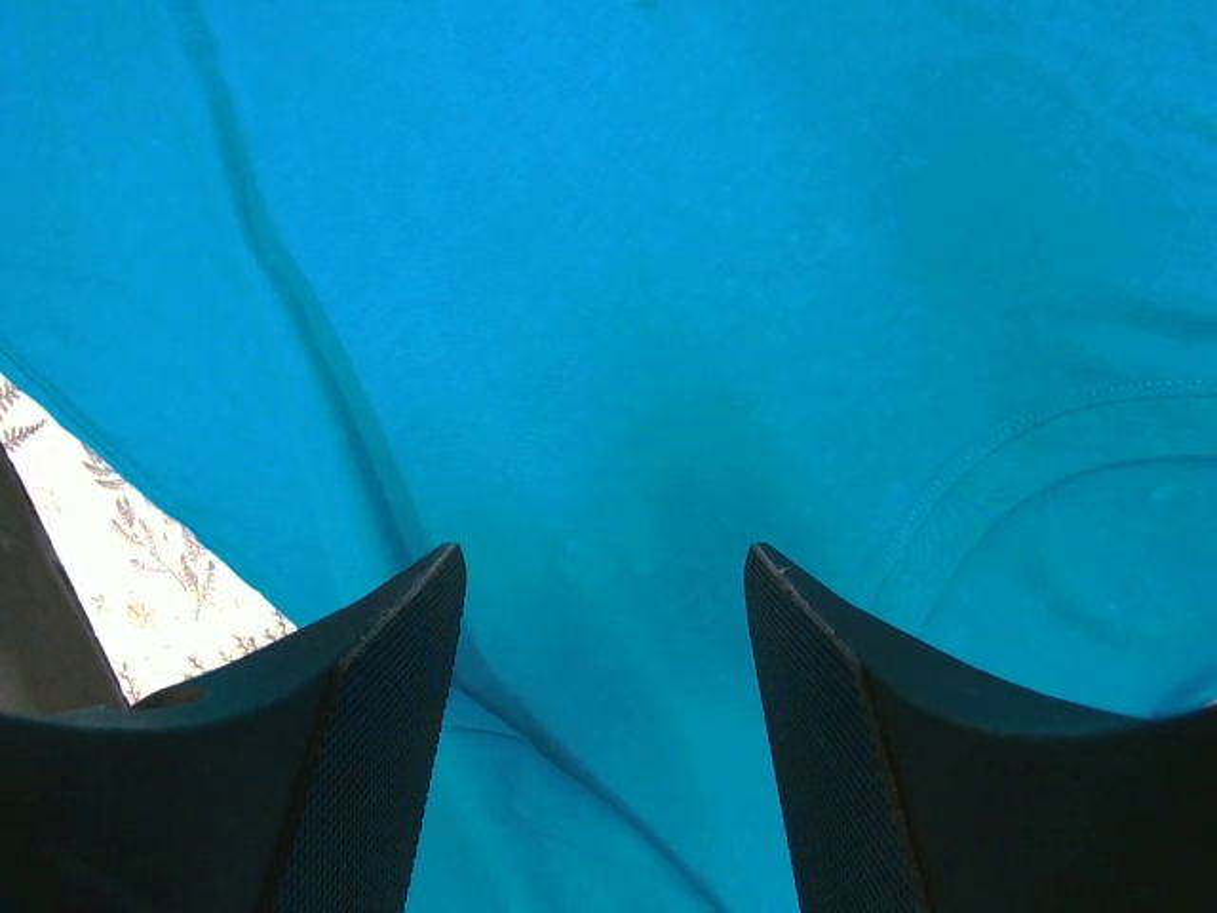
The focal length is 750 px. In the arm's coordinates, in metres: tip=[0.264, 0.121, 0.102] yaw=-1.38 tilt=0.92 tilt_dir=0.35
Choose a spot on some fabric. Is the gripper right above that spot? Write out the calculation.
Fabric: pixel (605, 295)
Spot straight below the gripper: (665, 534)
Offset right in the picture ≈ -0.019 m
Offset up in the picture ≈ 0.076 m
Picture right, in the arm's axes = (cos(yaw), sin(yaw)) = (cos(-1.38), sin(-1.38)) = (0.190, -0.982)
Picture up, in the arm's axes = (-sin(yaw), cos(yaw)) = (0.982, 0.190)
Move = offset right * picture right + offset up * picture up = -0.019 * (0.190, -0.982) + 0.076 * (0.982, 0.190) = (0.071, 0.033) m
Goal = tip + move = (0.264, 0.121) + (0.071, 0.033) = (0.335, 0.154) m
Length of the move = sqrt(0.071^2 + 0.033^2) = 0.078 m
Lined up (within 0.02 m)? 0.078 >= 0.02, so no
